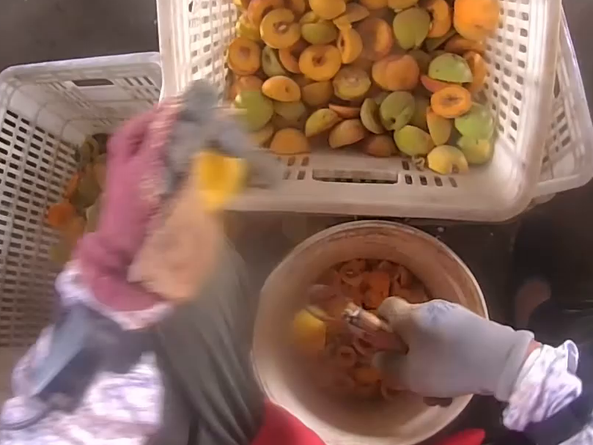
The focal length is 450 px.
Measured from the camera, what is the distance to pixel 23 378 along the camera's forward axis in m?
0.249

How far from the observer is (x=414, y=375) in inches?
12.09

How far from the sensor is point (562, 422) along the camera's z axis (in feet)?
0.783

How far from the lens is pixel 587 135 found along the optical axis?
43.5 cm

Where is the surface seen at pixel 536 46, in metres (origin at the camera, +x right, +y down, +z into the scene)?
(0.214, -0.154, 0.339)

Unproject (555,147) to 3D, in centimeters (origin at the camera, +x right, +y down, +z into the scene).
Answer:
(34.3, -9.5, 52.0)

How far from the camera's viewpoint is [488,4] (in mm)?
403

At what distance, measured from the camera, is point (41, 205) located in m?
0.741

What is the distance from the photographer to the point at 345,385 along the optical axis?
0.714 metres

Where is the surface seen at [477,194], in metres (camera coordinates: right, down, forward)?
(0.182, -0.027, 0.430)

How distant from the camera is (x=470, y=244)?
0.701 metres

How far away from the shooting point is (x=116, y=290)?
248mm
